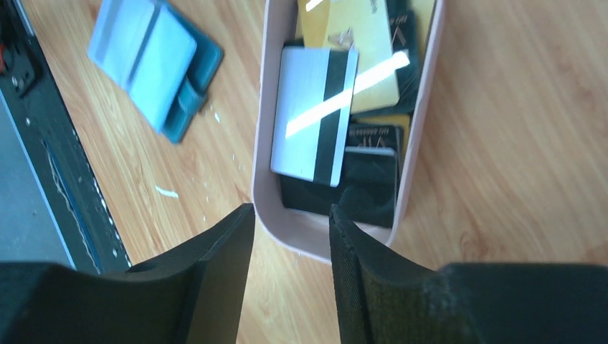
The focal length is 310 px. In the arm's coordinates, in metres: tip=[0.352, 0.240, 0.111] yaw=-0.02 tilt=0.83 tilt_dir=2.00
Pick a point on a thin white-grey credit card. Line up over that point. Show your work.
Thin white-grey credit card: pixel (317, 68)
Going straight down, the gripper lands at: (332, 187)
Offset right in the image ~ -0.012 m
Offset up in the image ~ 0.078 m
Image right, in the arm's axes = (cos(yaw), sin(yaw)) = (cos(-0.02), sin(-0.02)) = (1.000, -0.020)
Image up, in the arm's axes = (-sin(yaw), cos(yaw)) = (0.020, 1.000)
Move = offset right * image right + offset up * image up = -0.012 * (1.000, -0.020) + 0.078 * (0.020, 1.000) = (-0.010, 0.078) m
New position = tip + move = (0.352, 0.240) + (-0.010, 0.078) = (0.342, 0.318) m
Distance to move = sqrt((-0.010)**2 + 0.078**2) = 0.079 m
Lined up to begin with (within 0.02 m)? 0.079 >= 0.02, so no
